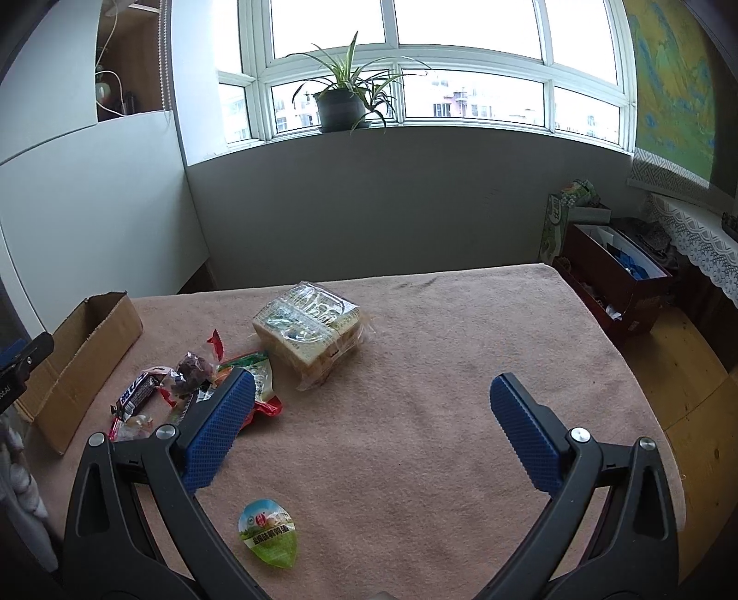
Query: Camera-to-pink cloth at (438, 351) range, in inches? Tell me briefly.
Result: Around 10.5 inches.
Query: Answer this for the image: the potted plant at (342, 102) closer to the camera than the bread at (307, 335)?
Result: No
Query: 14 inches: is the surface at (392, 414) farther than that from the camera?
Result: No
